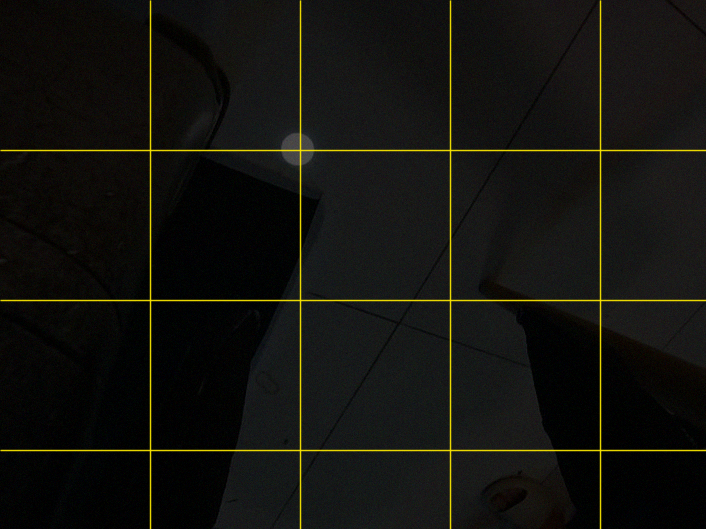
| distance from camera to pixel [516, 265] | 0.637 m. |
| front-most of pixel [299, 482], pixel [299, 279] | Pixel [299, 279]. |
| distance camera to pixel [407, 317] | 0.652 m. |
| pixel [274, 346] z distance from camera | 0.621 m. |
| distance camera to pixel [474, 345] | 0.687 m. |
